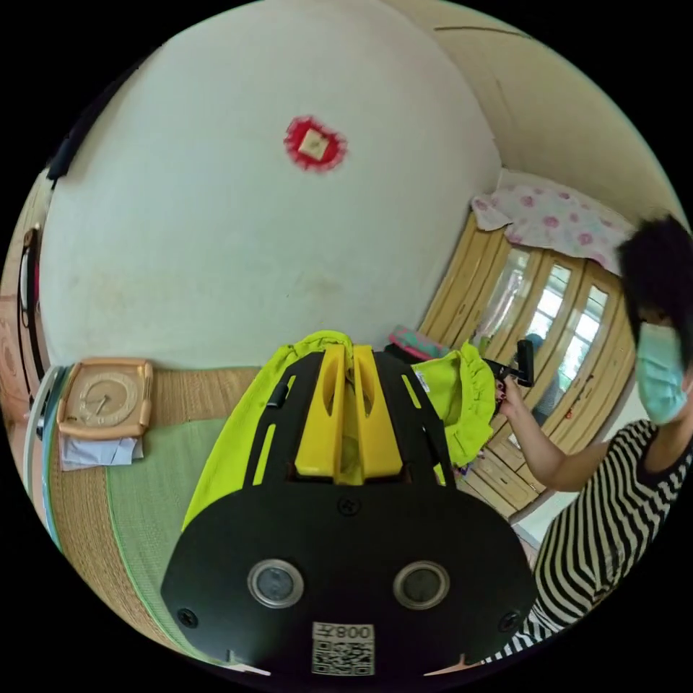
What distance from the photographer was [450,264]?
184.3 centimetres

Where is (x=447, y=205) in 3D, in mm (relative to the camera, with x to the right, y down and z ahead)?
(875, -1307, 1387)

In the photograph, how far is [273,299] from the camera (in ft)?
3.302

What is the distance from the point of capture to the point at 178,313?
2.344 ft

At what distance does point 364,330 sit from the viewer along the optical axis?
1602 millimetres

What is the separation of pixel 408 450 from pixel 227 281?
1004 millimetres

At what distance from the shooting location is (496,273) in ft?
5.018

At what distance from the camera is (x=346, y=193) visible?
0.914 metres

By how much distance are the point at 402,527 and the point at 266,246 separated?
3.434ft

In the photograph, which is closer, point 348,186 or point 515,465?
point 348,186

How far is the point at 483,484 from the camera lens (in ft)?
5.207

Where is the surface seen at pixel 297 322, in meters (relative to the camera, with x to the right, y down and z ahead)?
(-0.306, -0.185, 1.181)

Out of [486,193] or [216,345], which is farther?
[486,193]

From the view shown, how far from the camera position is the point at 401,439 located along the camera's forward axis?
0.232 feet

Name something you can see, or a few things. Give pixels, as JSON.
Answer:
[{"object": "green mat", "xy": [144, 498]}]

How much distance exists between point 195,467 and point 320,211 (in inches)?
47.84

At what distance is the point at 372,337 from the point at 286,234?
107.7 centimetres

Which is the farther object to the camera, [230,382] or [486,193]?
[486,193]
